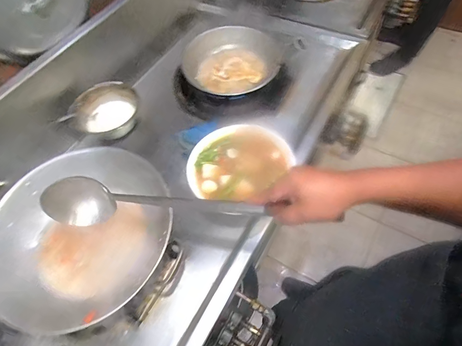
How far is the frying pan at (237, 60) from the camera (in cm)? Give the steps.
Opposite edges: (181, 61), (281, 60)
True size: about 29.7 cm
Apparent size = sqrt((281 - 181)^2 + (61 - 60)^2) = 100 px
Focal length: about 310 px
Depth = focal length * true size / apparent size = 310 * 29.7 / 100 = 92.1 cm
